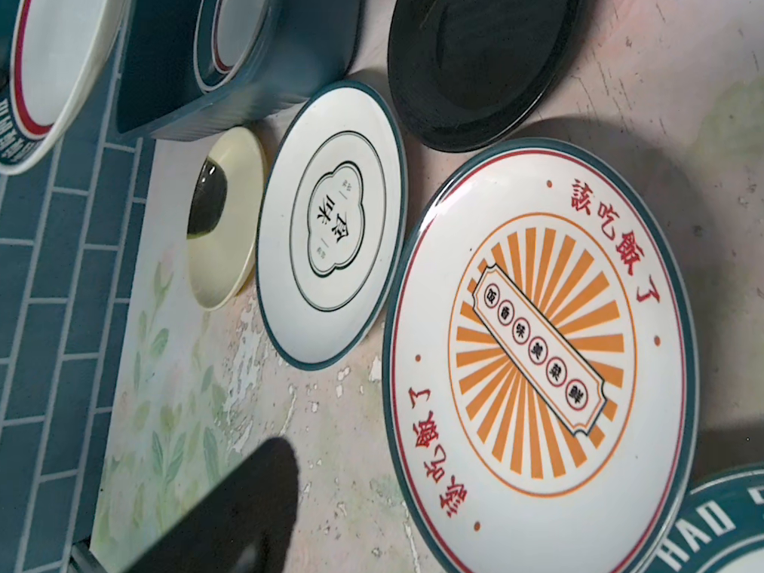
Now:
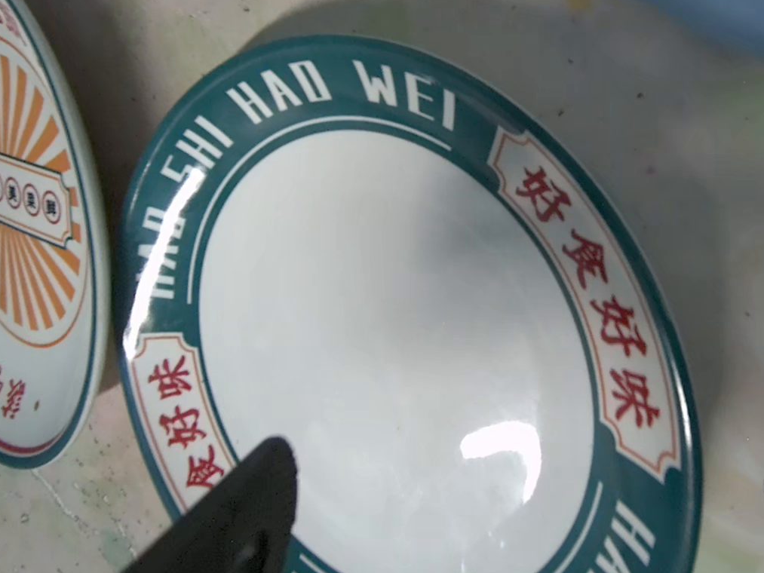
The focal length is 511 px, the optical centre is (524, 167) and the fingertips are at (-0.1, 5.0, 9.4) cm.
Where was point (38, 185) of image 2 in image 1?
[571, 369]
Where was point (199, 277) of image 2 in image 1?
out of view
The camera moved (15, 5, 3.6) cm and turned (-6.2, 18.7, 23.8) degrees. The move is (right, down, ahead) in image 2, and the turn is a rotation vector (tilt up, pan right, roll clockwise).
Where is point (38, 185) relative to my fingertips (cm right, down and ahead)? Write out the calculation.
In image 1: (571, 369)
Lens distortion: small
Corrected for the turn = (571, 369) rotated by (6.2, -18.7, -23.8) degrees = (473, 308)
Parallax in x = 473 - 38 = 435 px
Pixels from centre = 473 - 524 = -51 px
Depth = (focal length * move right - pixels from centre * move ahead) / parallax = (511 * 15 - (-51) * 3.6) / 435 = (7665 - (-183.6)) / 435 = 7848.6 / 435 = 18.0 cm
Right of the camera = (x - centre x) * depth / focal length = (38 - 524) * 18.0 / 511 = -17.1 cm
Down from the camera = (y - centre y) * depth / focal length = (185 - 167) * 18.0 / 511 = 0.6 cm
From the fingertips = (right, down, depth) - fingertips = (-17.1, 0.6, 18.0) - (-0.1, 5.0, 9.4) = (-17.0, -4.4, 8.6) cm
If I closed now, would that point be between the fingertips? no
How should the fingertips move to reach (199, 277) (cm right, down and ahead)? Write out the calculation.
In image 1: out of view, so can't triangulate
Depth by eye: about 16.2 cm
Right of the camera: about -10.4 cm
Down from the camera: about 3.3 cm
From the fingertips = (right, down, depth) - fingertips = (-10.4, 3.3, 16.2) - (-0.1, 5.0, 9.4) = (-10.3, -1.7, 6.8) cm
If I closed now, would that point be between the fingertips? no
